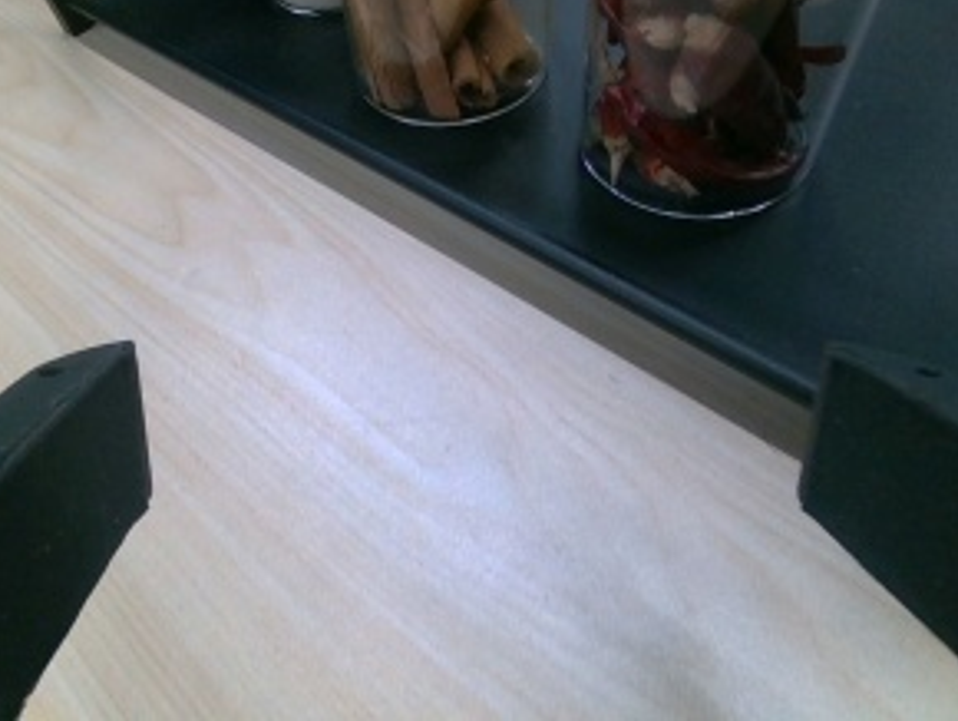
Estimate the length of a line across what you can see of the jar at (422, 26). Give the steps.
True size ≈ 6.0 cm
Opposite edges: (348, 26), (543, 26)
Size in pixels = 543 - 348 = 195 px
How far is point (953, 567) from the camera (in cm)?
7.5
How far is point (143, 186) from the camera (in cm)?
24.9
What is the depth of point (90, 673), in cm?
15.7
